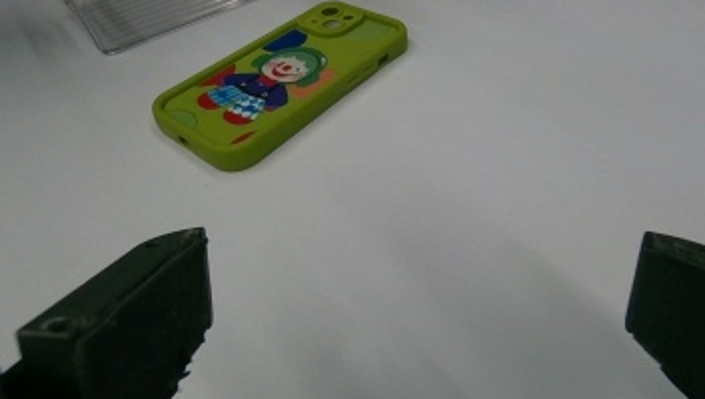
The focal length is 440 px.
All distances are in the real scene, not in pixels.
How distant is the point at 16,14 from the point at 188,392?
14.82 inches

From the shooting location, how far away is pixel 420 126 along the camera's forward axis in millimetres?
230

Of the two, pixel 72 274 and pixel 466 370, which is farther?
pixel 72 274

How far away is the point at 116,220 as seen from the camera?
206mm

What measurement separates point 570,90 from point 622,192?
7.8 cm

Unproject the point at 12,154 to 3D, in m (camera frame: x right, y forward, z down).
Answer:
(-0.185, 0.247, -0.024)

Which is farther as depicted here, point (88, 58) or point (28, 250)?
point (88, 58)

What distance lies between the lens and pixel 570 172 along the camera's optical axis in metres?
0.198

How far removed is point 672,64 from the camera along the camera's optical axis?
0.247 m

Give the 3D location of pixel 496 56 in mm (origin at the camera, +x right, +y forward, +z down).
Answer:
(90, 268, -89)

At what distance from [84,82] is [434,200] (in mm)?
243

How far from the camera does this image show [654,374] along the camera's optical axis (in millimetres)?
135

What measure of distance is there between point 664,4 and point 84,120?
388 mm

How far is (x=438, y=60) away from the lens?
27.0cm

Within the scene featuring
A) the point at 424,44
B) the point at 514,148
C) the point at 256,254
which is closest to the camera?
the point at 256,254

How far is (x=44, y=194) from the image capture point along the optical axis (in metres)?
0.222

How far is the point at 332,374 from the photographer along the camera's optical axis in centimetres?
14.7

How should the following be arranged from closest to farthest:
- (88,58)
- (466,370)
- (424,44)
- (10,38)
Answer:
1. (466,370)
2. (424,44)
3. (88,58)
4. (10,38)

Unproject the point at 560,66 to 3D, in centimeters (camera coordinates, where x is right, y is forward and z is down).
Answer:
(12.5, 25.5, -8.0)

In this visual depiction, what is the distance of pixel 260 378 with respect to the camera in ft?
0.489

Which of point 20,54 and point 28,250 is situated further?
point 20,54

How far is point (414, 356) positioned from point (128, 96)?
0.766 ft

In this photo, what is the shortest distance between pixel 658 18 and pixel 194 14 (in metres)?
0.331
